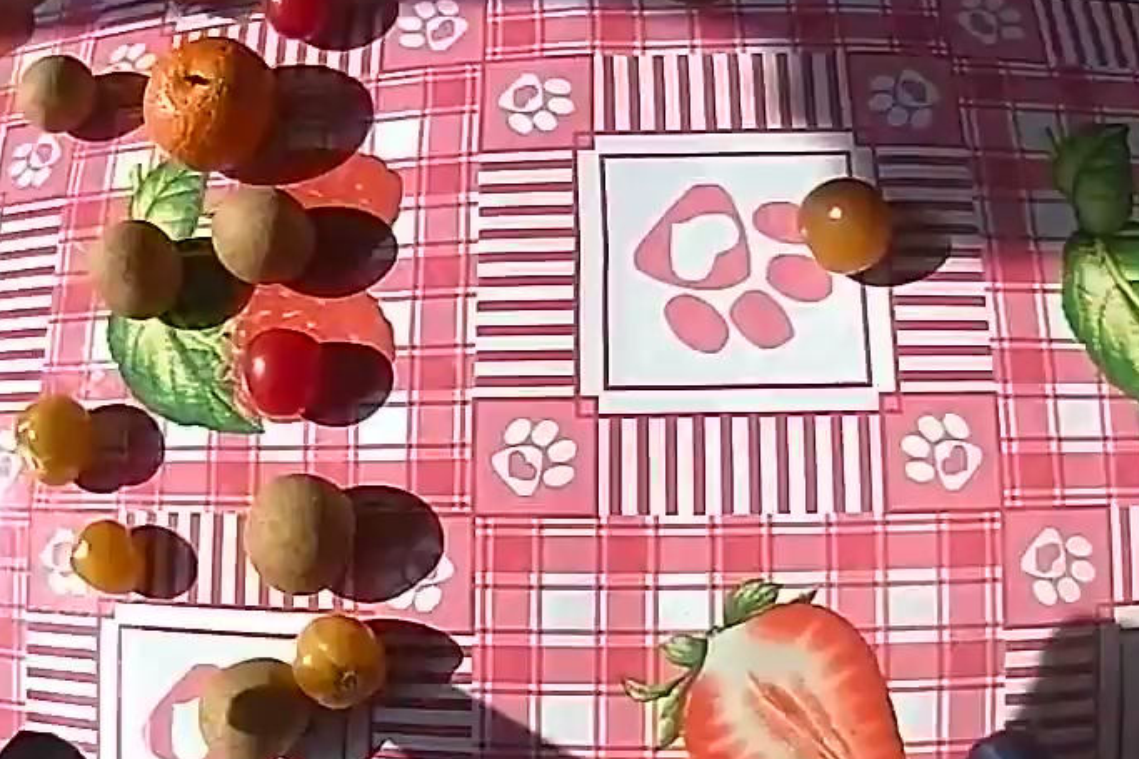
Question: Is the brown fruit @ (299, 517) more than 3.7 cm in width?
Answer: Nope.

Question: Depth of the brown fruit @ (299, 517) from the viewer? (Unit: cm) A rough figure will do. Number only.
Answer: 23

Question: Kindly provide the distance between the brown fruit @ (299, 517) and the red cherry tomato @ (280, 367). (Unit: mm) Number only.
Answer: 38

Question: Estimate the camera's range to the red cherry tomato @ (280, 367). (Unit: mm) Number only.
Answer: 244

